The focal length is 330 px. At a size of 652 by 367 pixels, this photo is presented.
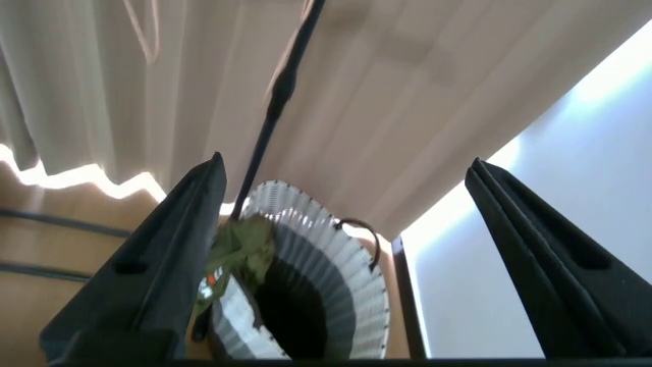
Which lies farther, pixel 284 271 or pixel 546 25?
pixel 284 271

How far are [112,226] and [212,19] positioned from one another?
709mm

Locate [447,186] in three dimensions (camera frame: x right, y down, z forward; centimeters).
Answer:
(44.1, 0.1, 118.9)

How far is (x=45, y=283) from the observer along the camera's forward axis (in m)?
0.87

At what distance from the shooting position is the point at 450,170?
1.13m

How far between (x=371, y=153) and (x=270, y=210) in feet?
1.37

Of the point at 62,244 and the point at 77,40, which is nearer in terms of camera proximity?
the point at 77,40

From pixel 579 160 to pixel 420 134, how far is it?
1.365 feet

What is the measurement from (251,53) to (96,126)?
20.21 inches

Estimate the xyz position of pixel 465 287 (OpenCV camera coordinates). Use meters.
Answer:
(0.452, 0.330, 1.065)

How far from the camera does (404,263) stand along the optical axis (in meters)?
1.34

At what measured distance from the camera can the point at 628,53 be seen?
78.5 cm

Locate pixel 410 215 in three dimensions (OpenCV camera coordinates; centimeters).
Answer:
(34.4, 12.1, 134.1)

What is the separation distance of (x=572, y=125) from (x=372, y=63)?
0.55m

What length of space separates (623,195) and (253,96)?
3.073 ft

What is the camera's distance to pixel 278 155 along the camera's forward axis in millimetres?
1142

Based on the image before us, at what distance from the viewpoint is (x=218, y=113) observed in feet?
3.13

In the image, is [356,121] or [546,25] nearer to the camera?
[546,25]

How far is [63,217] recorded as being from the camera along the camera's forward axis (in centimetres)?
98.0

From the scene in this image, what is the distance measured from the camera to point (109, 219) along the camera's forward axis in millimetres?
1033

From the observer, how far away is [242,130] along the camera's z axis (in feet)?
3.36
